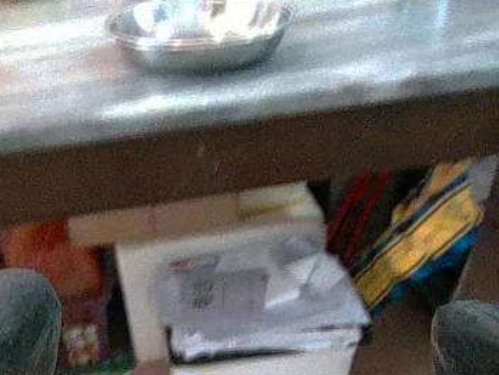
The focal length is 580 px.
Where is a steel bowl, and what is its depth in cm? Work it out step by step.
Pixel: (226, 40)
Edge pixels: (114, 39), (285, 27)
Span in the image = √((285 − 114)² + (39 − 27)²) = 171 px
True span ≈ 13.2 cm
Distance from the camera = focal length × true span / span in the image = 580 × 13.2 / 171 = 44.8 cm
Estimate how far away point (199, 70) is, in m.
0.440
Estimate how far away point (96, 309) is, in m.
1.099
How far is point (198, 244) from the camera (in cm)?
102.5
